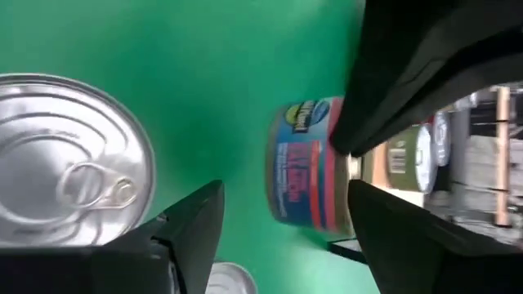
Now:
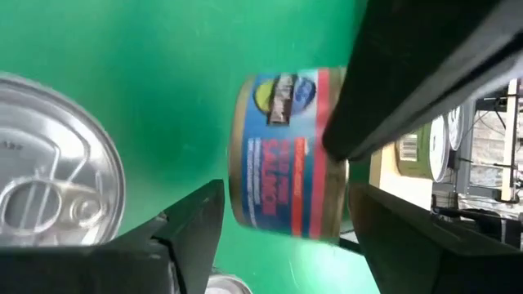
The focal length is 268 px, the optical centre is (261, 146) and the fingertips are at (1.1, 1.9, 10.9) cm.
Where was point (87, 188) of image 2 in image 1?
[125, 173]
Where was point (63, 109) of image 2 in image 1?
[110, 108]
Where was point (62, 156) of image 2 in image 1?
[107, 145]
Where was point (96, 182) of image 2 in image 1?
[131, 168]
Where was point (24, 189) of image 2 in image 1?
[78, 171]
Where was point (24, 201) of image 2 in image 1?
[77, 180]
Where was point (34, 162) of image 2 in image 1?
[87, 149]
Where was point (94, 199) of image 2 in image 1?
[130, 183]
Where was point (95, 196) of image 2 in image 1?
[130, 180]
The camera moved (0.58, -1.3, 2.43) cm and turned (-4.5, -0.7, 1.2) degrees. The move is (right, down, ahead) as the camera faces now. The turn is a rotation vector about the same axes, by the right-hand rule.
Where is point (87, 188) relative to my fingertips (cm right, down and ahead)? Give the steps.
In image 1: (125, 173)
Lens distortion: small
With the camera's turn undone = (125, 173) rotated by (4.5, 0.7, -1.2) degrees = (130, 155)
Parallax in x = 130 - 87 = 43 px
Pixels from centre = 130 - 261 = -131 px
Depth = (focal length · move right - pixels from centre · move ahead) / parallax = (268 · 0.58 - (-131) · 2.43) / 43 = (155.44 - (-318.33)) / 43 = 473.77 / 43 = 11.0 cm
Right of the camera = (x - centre x) · depth / focal length = (87 - 261) · 11.0 / 268 = -7.1 cm
Down from the camera = (y - centre y) · depth / focal length = (188 - 146) · 11.0 / 268 = 1.7 cm
Offset = (right, down, depth) - fingertips = (-7.1, 1.7, 11.0) - (1.1, 1.9, 10.9) = (-8.2, -0.2, 0.1) cm
Would the fingertips close on that exact spot? no
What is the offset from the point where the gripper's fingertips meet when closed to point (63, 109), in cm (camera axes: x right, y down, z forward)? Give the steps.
In image 1: (110, 108)
Lens distortion: small
With the camera's turn undone = (110, 108) rotated by (4.5, 0.7, -1.2) degrees = (111, 90)
Parallax in x = 111 - 63 = 48 px
Pixels from centre = 111 - 261 = -150 px
Depth = (focal length · move right - pixels from centre · move ahead) / parallax = (268 · 0.58 - (-150) · 2.43) / 48 = (155.44 - (-364.5)) / 48 = 519.94 / 48 = 10.8 cm
Right of the camera = (x - centre x) · depth / focal length = (63 - 261) · 10.8 / 268 = -8.0 cm
Down from the camera = (y - centre y) · depth / focal length = (109 - 146) · 10.8 / 268 = -1.5 cm
Offset = (right, down, depth) - fingertips = (-8.0, -1.5, 10.8) - (1.1, 1.9, 10.9) = (-9.1, -3.4, -0.1) cm
Would the fingertips close on that exact spot? no
